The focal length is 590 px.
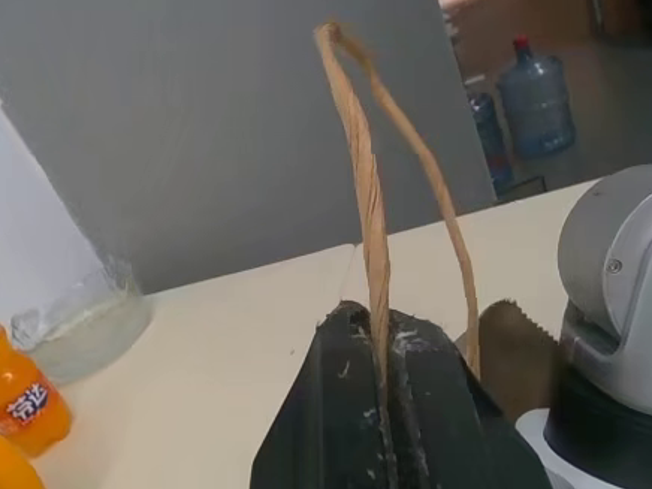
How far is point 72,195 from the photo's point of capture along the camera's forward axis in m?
0.776

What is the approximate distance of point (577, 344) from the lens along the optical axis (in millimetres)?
183

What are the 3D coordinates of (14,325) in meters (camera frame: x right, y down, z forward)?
(-0.346, 0.090, 0.649)

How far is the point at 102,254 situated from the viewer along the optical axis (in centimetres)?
80.7

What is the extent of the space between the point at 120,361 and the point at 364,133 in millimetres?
580

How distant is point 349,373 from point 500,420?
1.9cm

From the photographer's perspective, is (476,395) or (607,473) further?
(607,473)

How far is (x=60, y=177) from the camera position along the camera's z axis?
76.8 centimetres

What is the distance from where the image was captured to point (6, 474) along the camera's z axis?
1.175 feet

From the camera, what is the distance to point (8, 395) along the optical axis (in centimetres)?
48.3

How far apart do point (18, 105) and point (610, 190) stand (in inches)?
29.15

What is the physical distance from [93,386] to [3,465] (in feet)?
0.753

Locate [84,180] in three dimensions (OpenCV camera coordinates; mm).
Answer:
(-312, -83, 768)

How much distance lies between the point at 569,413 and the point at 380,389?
14.0cm

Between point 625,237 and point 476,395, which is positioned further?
point 625,237

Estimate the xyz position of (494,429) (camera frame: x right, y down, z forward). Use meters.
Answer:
(0.019, 0.021, 0.064)

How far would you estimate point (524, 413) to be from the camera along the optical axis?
22.5 cm

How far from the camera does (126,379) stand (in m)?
0.570

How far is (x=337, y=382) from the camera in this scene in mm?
71

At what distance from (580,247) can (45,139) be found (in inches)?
28.60

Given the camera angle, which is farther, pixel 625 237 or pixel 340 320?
pixel 625 237
